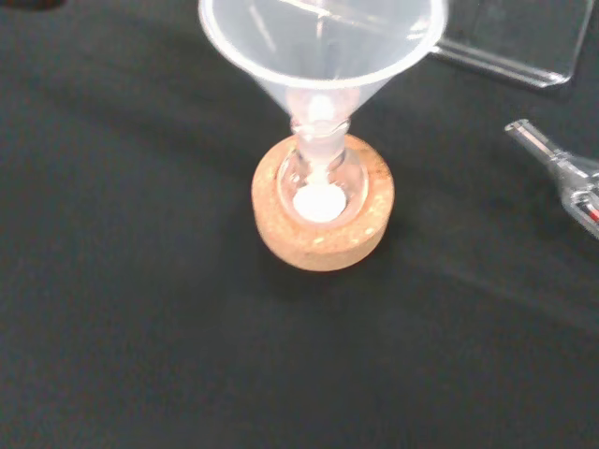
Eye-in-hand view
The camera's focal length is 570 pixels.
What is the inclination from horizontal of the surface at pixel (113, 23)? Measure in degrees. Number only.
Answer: 0
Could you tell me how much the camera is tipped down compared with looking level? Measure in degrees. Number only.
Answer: 64
